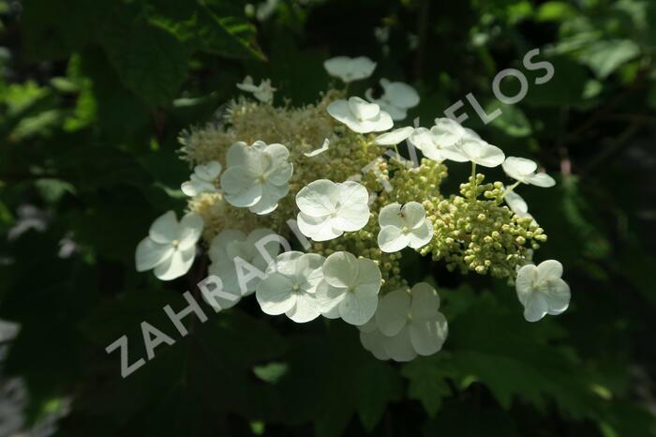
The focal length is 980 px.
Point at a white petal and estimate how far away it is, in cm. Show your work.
Position in the image: (393, 312)
Edge pixels: (384, 334), (401, 290)
Span in pixels = √((401 - 384)² + (334 - 290)²) = 47 px
True span ≈ 2.2 cm
Depth = focal length × true span / span in pixels = 980 × 2.2 / 47 = 45.9 cm
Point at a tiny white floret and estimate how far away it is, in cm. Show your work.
Position in the image: (349, 288)
Edge pixels: (349, 323), (350, 253)
Span in pixels = √((350 - 349)² + (323 - 253)²) = 70 px
True span ≈ 3.1 cm
Depth = focal length × true span / span in pixels = 980 × 3.1 / 70 = 43.4 cm
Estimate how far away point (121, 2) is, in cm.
58.3
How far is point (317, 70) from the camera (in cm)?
59.9
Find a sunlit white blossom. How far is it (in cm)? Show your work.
Position in the image: (411, 323)
Edge pixels: (408, 360), (414, 285)
Span in pixels = √((414 - 408)² + (360 - 285)²) = 75 px
True span ≈ 3.6 cm
Depth = focal length × true span / span in pixels = 980 × 3.6 / 75 = 47.0 cm
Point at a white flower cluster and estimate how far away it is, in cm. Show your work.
Position in the image: (338, 218)
Edge pixels: (155, 221), (559, 266)
Span in pixels = √((559 - 155)² + (266 - 221)²) = 406 px
True span ≈ 19.3 cm
Depth = focal length × true span / span in pixels = 980 × 19.3 / 406 = 46.6 cm
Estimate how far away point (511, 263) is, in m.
0.44
